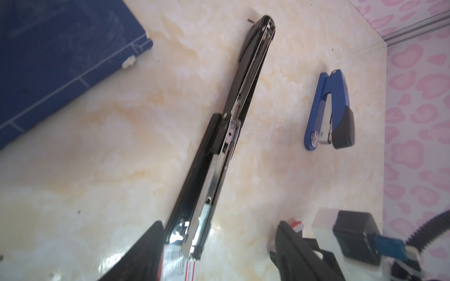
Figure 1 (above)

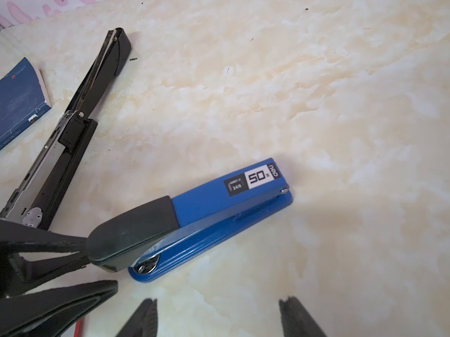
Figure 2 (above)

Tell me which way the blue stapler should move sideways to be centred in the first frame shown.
left
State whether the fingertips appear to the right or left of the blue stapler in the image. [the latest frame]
right
